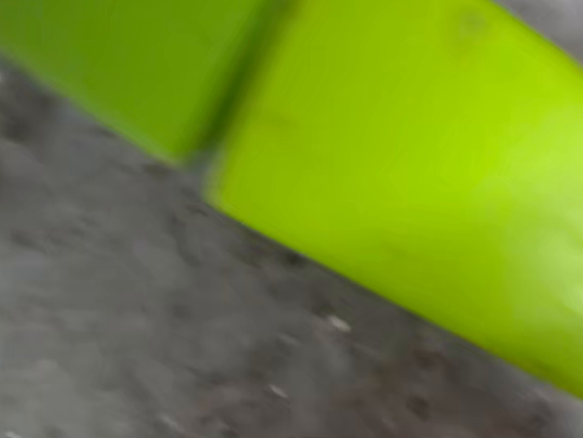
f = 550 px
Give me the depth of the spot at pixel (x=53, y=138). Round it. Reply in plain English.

Seen from the camera, the spot at pixel (x=53, y=138) lies at a depth of 9 cm.

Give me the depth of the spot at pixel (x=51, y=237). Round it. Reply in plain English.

Seen from the camera, the spot at pixel (x=51, y=237) lies at a depth of 10 cm.

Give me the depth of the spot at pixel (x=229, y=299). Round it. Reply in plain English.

Seen from the camera, the spot at pixel (x=229, y=299) lies at a depth of 9 cm.

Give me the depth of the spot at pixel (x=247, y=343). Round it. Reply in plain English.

Seen from the camera, the spot at pixel (x=247, y=343) lies at a depth of 9 cm.

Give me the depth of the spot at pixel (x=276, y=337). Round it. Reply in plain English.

Seen from the camera, the spot at pixel (x=276, y=337) lies at a depth of 9 cm.

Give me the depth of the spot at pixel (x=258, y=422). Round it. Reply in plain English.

Seen from the camera, the spot at pixel (x=258, y=422) lies at a depth of 10 cm.

